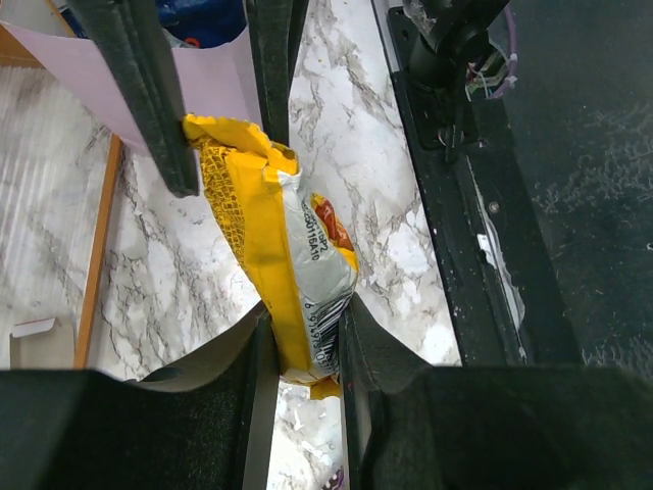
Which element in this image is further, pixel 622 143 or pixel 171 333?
pixel 622 143

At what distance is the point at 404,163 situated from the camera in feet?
1.511

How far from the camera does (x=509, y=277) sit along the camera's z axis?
1.425 ft

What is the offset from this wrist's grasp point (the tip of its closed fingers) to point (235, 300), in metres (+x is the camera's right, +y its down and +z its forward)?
(-0.090, 0.033, 0.261)

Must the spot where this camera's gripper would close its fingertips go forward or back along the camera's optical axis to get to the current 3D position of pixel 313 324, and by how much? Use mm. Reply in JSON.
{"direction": "back", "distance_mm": 37}

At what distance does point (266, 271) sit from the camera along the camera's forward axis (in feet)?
0.350

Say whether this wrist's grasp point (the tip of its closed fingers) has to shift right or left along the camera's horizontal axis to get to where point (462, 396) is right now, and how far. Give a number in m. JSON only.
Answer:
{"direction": "right", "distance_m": 0.018}

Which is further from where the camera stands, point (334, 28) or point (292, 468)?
point (334, 28)

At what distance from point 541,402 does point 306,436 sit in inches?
15.45

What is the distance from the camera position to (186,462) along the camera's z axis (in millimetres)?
56

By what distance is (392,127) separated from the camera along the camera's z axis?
18.54 inches

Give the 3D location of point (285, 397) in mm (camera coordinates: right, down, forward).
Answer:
(-44, 144, 392)

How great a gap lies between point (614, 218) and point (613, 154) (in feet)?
0.275

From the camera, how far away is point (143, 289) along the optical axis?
0.407 m

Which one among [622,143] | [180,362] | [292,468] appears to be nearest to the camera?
[180,362]

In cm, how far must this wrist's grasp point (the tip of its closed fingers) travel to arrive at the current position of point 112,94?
26.5

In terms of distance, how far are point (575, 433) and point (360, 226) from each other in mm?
412

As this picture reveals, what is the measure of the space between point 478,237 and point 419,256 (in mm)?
71

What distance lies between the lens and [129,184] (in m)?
0.433

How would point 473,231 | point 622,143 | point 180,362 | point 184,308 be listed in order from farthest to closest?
point 622,143 → point 473,231 → point 184,308 → point 180,362

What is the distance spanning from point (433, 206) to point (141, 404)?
0.435 meters

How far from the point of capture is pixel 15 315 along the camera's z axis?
0.392 metres

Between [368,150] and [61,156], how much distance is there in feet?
1.118

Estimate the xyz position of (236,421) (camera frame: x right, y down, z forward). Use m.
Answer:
(-0.017, 0.031, 0.073)

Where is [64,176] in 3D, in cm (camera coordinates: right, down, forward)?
(-28.8, -8.1, 43.0)

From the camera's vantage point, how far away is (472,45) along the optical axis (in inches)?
14.82

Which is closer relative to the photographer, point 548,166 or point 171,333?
point 171,333
